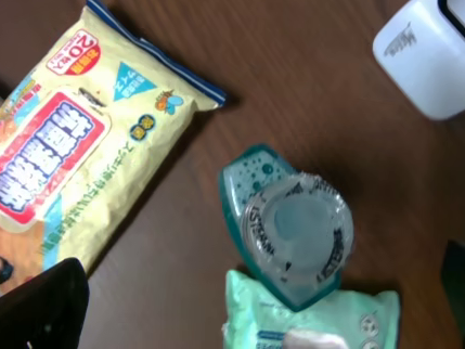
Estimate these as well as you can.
The along-axis distance from the fingertips to the green packet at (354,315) works out to 9.7 cm.
Measured left/right from the fingertips, the green packet sits 6.7 cm right.
In the wrist camera image, pointing straight at the green packet requires the gripper to move down.
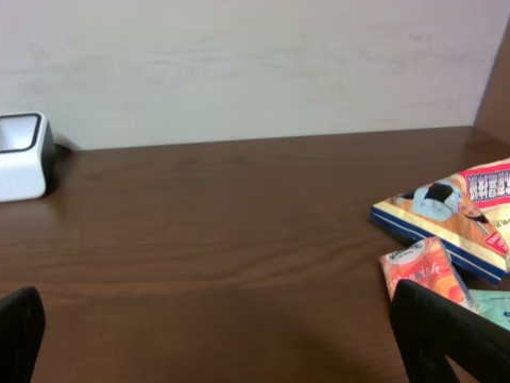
The along-axis distance from the fingertips to the teal packet works out to 13.2 cm.
Measured left/right from the fingertips, the snack bag at (448,207) sits 22.9 cm right.
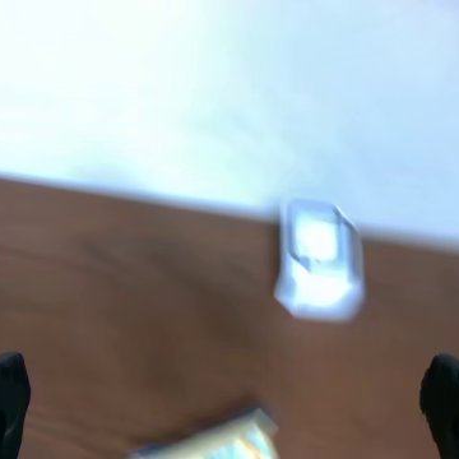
The along-axis distance from the fingertips to the pale green packet works out to 19.2 cm.
Measured left/right from the fingertips, the pale green packet sits 1.2 cm right.
